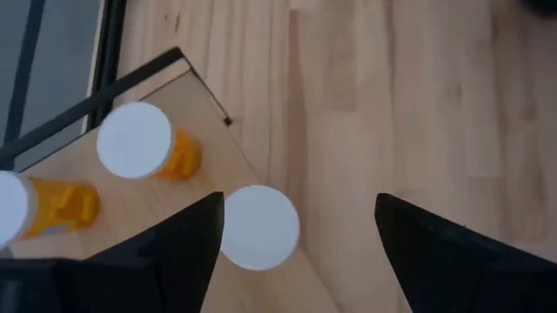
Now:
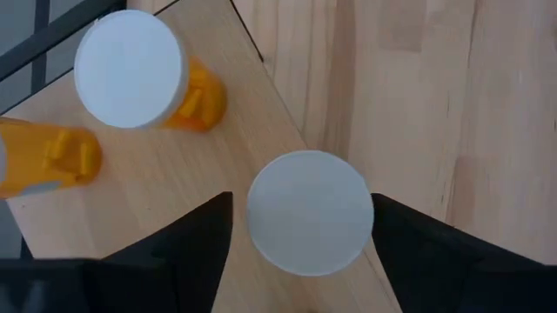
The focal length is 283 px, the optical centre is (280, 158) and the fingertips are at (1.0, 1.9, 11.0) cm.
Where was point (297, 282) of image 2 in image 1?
[260, 292]
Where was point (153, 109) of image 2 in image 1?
[150, 164]
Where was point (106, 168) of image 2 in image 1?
[102, 215]
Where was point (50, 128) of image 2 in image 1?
[58, 183]
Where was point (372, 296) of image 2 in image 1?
[321, 301]
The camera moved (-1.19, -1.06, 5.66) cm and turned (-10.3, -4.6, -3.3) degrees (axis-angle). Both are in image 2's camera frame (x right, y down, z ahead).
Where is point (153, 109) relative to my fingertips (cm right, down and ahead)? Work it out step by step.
In image 1: (150, 164)
Lens distortion: small
Without the rotation = (150, 164) rotated by (10.3, 4.6, 3.3) degrees = (176, 107)
Disparity in x = 176 − 153 = 23 px
Pixels from centre = 176 − 280 = -104 px
Depth = (focal length × move right − pixels from centre × move ahead) / disparity = (283 × (-1.19) − (-104) × 5.66) / 23 = (-336.77 − (-588.64)) / 23 = 251.87 / 23 = 11.0 cm
Right of the camera = (x − centre x) × depth / focal length = (153 − 280) × 11.0 / 283 = -4.9 cm
Down from the camera = (y − centre y) × depth / focal length = (109 − 158) × 11.0 / 283 = -1.9 cm
From the fingertips = (right, down, depth) − fingertips = (-4.9, -1.9, 11.0) − (1.0, 1.9, 11.0) = (-5.9, -3.8, 0.0) cm
Would closing now pinch that exact spot? no
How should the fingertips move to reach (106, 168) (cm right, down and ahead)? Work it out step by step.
In image 1: (102, 215)
Lens distortion: small
Without the rotation = (102, 215) rotated by (10.3, 4.6, 3.3) degrees = (133, 153)
Disparity in x = 133 − 106 = 27 px
Pixels from centre = 133 − 280 = -147 px
Depth = (focal length × move right − pixels from centre × move ahead) / disparity = (283 × (-1.19) − (-147) × 5.66) / 27 = (-336.77 − (-832.02)) / 27 = 495.25 / 27 = 18.3 cm
Right of the camera ≈ -11.4 cm
Down from the camera ≈ 0.6 cm
From the fingertips = (right, down, depth) − fingertips = (-11.4, 0.6, 18.3) − (1.0, 1.9, 11.0) = (-12.4, -1.3, 7.3) cm
Would closing now pinch that exact spot? no
